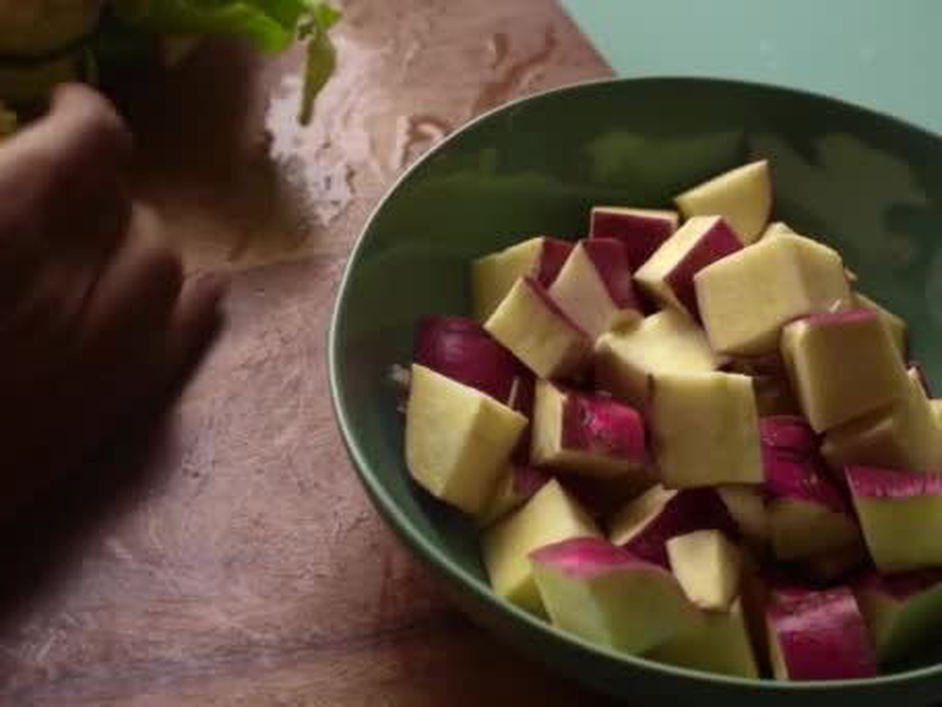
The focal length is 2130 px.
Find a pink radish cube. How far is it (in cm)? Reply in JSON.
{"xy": [610, 596], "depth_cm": 45.9}
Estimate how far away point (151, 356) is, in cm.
56.0
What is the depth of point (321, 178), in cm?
62.4
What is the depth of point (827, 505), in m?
0.49
